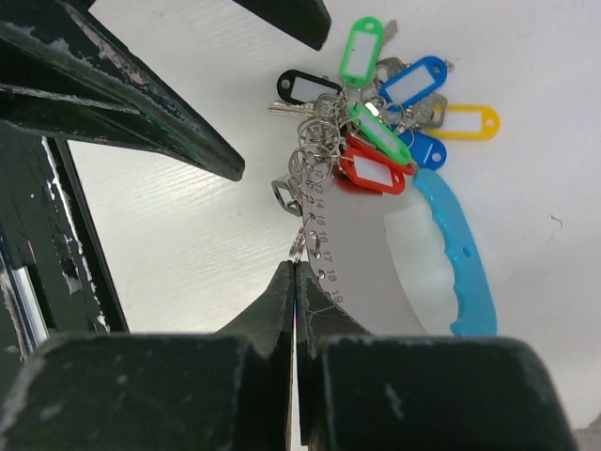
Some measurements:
A grasp on the green-tagged key seen at column 366, row 38 requires a jaw opening of about 2 cm.
At full length, the green-tagged key seen at column 366, row 38 measures close to 5 cm.
The camera sees the yellow-tagged key seen at column 470, row 122 at a depth of 24 cm.
